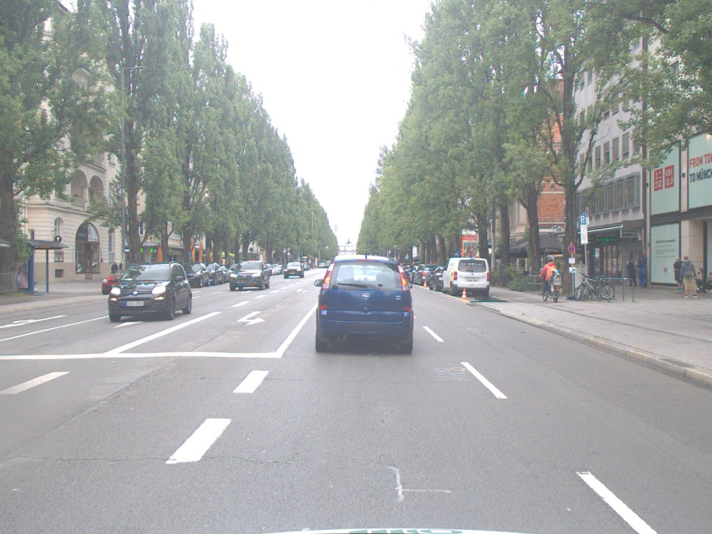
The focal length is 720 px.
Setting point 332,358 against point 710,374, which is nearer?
point 710,374

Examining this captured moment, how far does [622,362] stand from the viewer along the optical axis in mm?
11744

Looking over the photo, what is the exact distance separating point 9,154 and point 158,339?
2372 centimetres

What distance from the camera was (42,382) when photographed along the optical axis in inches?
363

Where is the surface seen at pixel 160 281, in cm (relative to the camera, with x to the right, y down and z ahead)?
(-531, 36, 1969)

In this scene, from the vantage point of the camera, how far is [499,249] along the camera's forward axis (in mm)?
48410

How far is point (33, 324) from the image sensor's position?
19.5m

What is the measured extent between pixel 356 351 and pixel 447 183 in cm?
4846

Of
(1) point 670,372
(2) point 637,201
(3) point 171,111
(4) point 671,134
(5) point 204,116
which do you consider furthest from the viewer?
(5) point 204,116

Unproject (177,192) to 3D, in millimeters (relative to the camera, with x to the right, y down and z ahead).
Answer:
(-15248, -6087, 61543)

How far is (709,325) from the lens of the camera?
17.2 m

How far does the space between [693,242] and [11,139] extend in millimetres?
33210

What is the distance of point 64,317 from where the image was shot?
21628mm

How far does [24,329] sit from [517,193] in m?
22.7

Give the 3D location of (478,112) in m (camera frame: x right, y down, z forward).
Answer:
(7.61, -9.18, 44.63)

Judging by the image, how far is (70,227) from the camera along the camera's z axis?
56.9 meters

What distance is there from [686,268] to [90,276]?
159ft

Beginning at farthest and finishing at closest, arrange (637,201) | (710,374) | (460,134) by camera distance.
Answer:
(460,134) → (637,201) → (710,374)

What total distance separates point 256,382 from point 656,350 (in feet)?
23.7

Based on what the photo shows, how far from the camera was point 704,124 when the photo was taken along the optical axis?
56.3 feet

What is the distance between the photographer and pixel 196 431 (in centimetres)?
664

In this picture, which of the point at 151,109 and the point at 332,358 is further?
the point at 151,109

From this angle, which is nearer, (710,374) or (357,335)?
(710,374)
